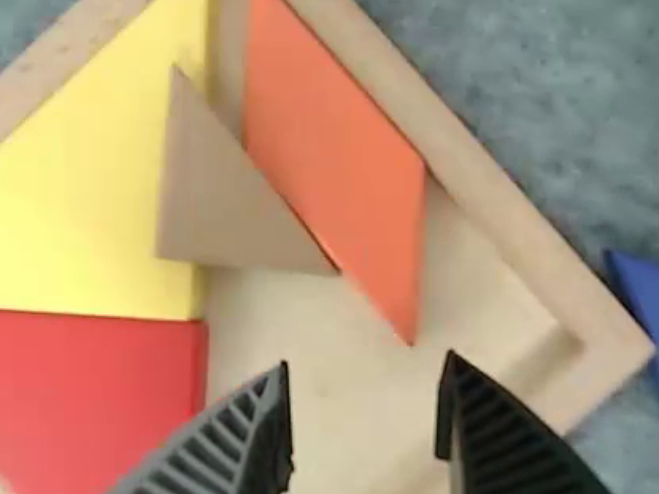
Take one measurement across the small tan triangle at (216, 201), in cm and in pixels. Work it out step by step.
Physical size ≈ 2.5 cm
Opposite edges: (155, 249), (257, 170)
Size in pixels = √((257 - 155)² + (249 - 170)²) = 129 px
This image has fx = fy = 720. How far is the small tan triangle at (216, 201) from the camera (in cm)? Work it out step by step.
Depth = focal length × physical size / size in pixels = 720 × 2.5 / 129 = 14.0 cm
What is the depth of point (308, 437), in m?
0.148
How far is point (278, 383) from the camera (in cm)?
11.7
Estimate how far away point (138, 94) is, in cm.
14.1
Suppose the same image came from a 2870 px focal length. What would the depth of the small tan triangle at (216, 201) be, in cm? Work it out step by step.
Depth = focal length × physical size / size in pixels = 2870 × 2.5 / 129 = 55.6 cm
